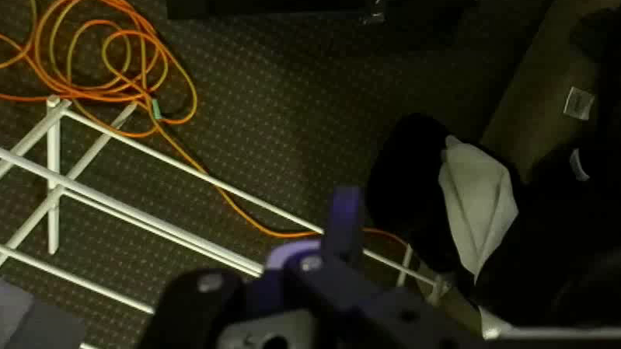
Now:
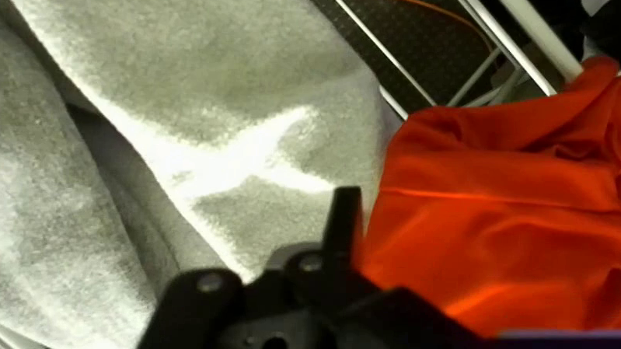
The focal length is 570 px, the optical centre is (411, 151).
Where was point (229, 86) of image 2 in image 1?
out of view
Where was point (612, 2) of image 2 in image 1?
[486, 265]
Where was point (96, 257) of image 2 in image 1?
out of view
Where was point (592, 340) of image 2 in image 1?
on the gripper
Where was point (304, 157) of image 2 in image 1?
out of view
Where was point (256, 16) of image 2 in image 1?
out of view
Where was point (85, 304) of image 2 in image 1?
out of view
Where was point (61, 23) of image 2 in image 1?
out of view
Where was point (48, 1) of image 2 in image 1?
out of view
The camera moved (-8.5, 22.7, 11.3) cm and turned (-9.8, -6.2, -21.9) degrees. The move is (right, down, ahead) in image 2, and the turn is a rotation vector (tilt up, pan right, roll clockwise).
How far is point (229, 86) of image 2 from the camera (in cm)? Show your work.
In image 1: out of view, so can't triangulate
Depth by eye ~ 26.5 cm
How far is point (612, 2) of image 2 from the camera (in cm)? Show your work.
In image 1: (486, 265)
Lens distortion: small
Without the rotation = (486, 265) rotated by (9.8, 6.2, 21.9) degrees = (516, 200)
Disparity in y = 200 - 2 = 198 px
Pixels from centre = 200 - 151 = 49 px
Depth = (focal length * move down - pixels from centre * move ahead) / disparity = (570 * 22.7 - 49 * 11.3) / 198 = (12939 - 553.7) / 198 = 12385.3 / 198 = 62.6 cm
